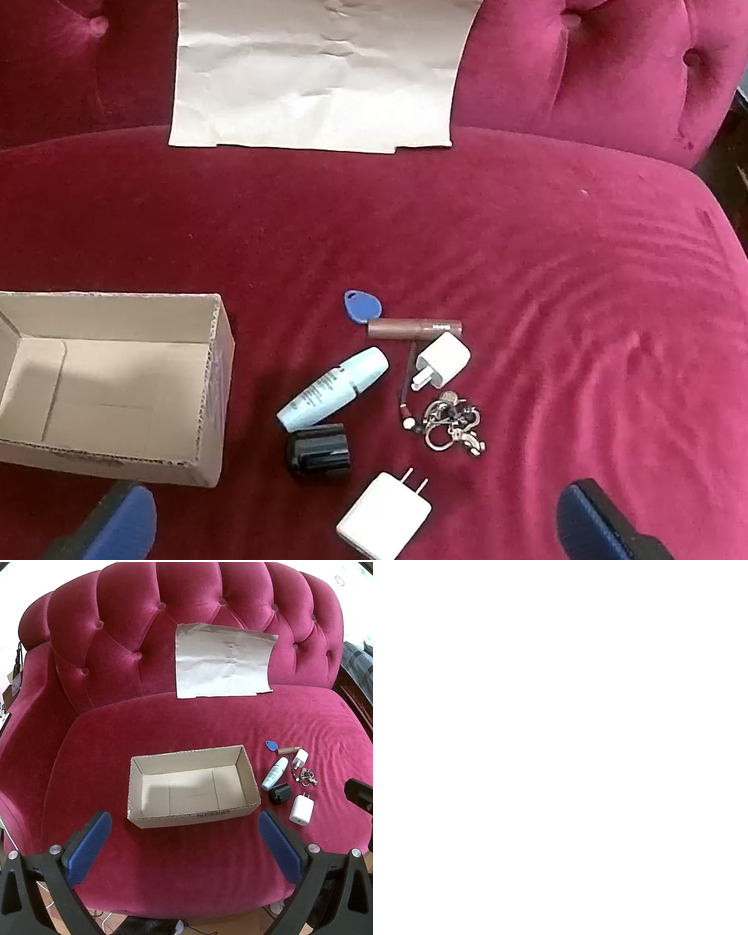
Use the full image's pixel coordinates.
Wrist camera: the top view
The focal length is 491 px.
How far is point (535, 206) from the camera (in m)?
0.467
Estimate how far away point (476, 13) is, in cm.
41.7
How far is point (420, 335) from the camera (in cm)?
38.0
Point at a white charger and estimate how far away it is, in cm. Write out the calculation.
Pixel: (385, 519)
Opposite edges: (361, 495), (413, 538)
Span in pixels = sqrt((413 - 361)^2 + (538 - 495)^2) = 67 px
Physical span ≈ 4.4 cm
Distance = focal length * physical span / span in pixels = 491 * 4.4 / 67 = 32.2 cm
